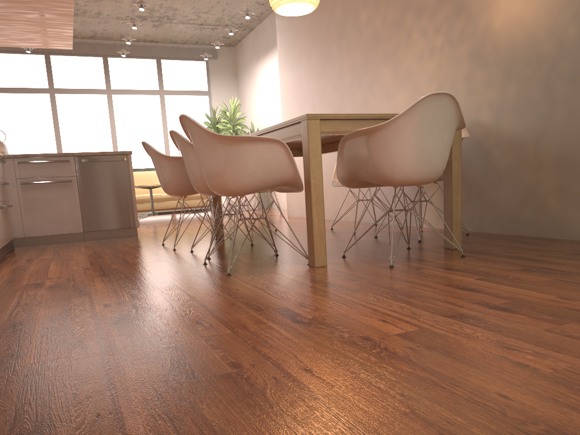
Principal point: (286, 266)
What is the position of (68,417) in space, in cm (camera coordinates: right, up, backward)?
(-46, -32, -106)

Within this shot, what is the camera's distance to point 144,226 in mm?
6812

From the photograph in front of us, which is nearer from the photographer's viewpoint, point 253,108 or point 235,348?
point 235,348

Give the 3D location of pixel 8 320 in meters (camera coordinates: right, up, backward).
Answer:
(-1.08, -0.21, -1.95)

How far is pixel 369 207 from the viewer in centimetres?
529

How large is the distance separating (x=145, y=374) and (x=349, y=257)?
1.92m

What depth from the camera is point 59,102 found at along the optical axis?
31.1ft

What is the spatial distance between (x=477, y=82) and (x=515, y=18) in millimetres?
486

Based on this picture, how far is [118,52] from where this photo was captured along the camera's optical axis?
9718 mm

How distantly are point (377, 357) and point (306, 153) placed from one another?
1.59 m

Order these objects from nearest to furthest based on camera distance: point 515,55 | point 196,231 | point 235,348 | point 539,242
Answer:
point 235,348 < point 539,242 < point 515,55 < point 196,231

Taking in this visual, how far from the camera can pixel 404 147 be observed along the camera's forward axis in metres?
2.54

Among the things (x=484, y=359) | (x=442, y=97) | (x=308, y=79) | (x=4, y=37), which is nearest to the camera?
(x=484, y=359)

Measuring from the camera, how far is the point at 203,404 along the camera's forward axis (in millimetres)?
1084

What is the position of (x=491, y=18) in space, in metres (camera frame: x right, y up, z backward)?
(1.46, 1.76, -3.56)

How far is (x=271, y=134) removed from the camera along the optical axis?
3094mm

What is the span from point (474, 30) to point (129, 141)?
25.7 ft

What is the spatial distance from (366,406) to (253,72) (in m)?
9.72

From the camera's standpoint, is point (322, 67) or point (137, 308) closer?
point (137, 308)

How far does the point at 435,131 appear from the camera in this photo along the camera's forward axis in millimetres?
2549

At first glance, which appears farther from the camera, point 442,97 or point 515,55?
point 515,55

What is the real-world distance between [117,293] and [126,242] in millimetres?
2593

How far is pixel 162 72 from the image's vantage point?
399 inches
